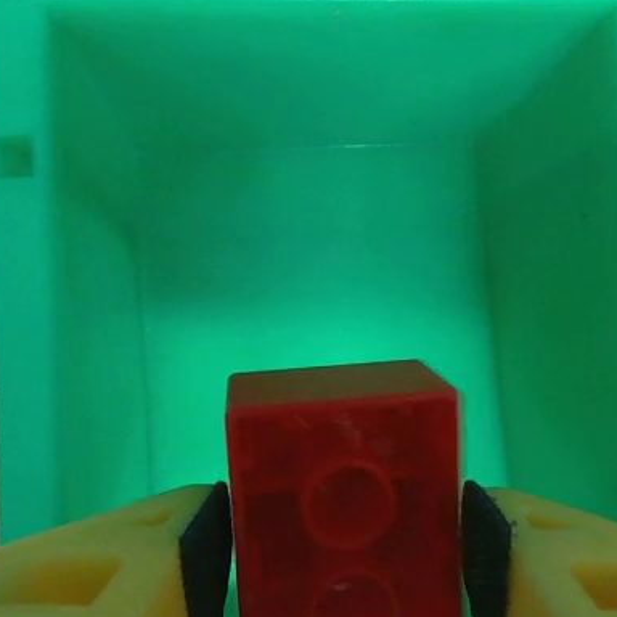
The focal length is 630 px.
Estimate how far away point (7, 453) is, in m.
0.095
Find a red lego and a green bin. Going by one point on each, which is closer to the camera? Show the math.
Red lego: at (343, 450), depth: about 8.2 cm
Green bin: at (82, 306), depth: about 11.4 cm
Compare the depths: 8.2 < 11.4
Answer: red lego
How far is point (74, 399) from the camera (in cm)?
10.5
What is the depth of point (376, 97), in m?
0.149
